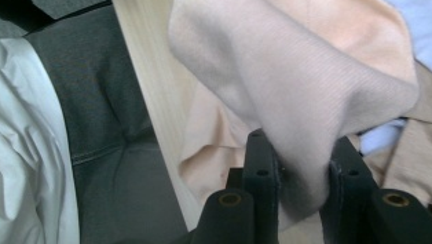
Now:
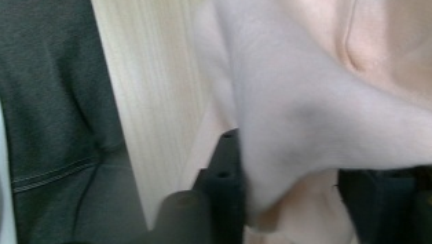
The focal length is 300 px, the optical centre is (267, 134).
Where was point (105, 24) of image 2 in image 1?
[132, 45]
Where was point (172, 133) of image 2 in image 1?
[177, 107]
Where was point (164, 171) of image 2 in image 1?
[174, 131]
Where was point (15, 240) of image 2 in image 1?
[75, 199]
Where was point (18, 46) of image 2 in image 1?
[69, 66]
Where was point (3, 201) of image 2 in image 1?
[65, 172]
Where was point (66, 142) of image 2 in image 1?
[104, 130]
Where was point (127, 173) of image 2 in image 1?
[146, 151]
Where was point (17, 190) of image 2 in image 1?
[74, 164]
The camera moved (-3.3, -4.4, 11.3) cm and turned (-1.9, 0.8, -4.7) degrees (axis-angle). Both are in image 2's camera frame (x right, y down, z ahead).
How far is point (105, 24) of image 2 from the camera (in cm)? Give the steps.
Match in image 1: (132, 45)
Lens distortion: small
Corrected for the turn = (132, 45) rotated by (1.9, -0.8, 4.7) degrees = (134, 22)
Parallax in x = 134 - 105 = 29 px
Pixels from centre = 134 - 267 = -133 px
Depth = (focal length · move right - pixels from centre · move ahead) / parallax = (300 · (-3.3) - (-133) · 11.3) / 29 = (-990 - (-1502.9)) / 29 = 512.9 / 29 = 17.7 cm
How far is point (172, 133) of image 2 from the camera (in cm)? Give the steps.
Match in image 1: (177, 107)
Lens distortion: small
Corrected for the turn = (177, 107) rotated by (1.9, -0.8, 4.7) degrees = (175, 89)
Parallax in y = 89 - 133 = -44 px
Pixels from centre = 89 - 134 = -45 px
Depth = (focal length · move down - pixels from centre · move ahead) / parallax = (300 · (-4.4) - (-45) · 11.3) / (-44) = (-1320 - (-508.5)) / (-44) = -811.5 / (-44) = 18.4 cm
